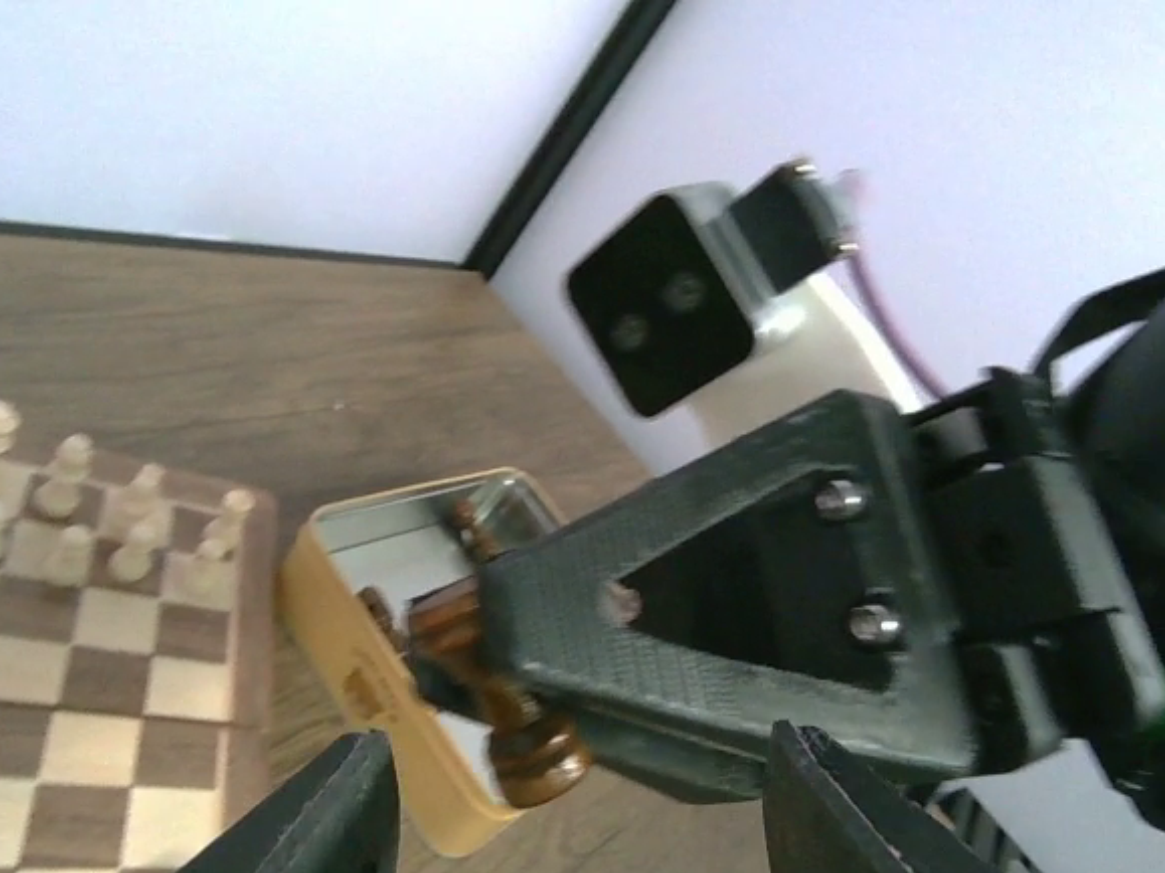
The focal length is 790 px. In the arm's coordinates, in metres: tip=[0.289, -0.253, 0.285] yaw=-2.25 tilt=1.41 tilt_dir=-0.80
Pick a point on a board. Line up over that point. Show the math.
Board: pixel (97, 709)
Where the gripper would land: (514, 834)
Offset right in the picture ≈ -0.061 m
Offset up in the picture ≈ 0.141 m
Picture right, in the arm's axes = (cos(yaw), sin(yaw)) = (cos(-2.25), sin(-2.25)) = (-0.628, -0.778)
Picture up, in the arm's axes = (-sin(yaw), cos(yaw)) = (0.778, -0.628)
Move = offset right × picture right + offset up × picture up = -0.061 × (-0.628, -0.778) + 0.141 × (0.778, -0.628) = (0.148, -0.041) m
Target = tip + move = (0.289, -0.253) + (0.148, -0.041) = (0.437, -0.294) m
Length of the move = √(0.148² + (-0.041)²) = 0.154 m
Already lined up (within 0.02 m)? 0.154 ≥ 0.02, so no
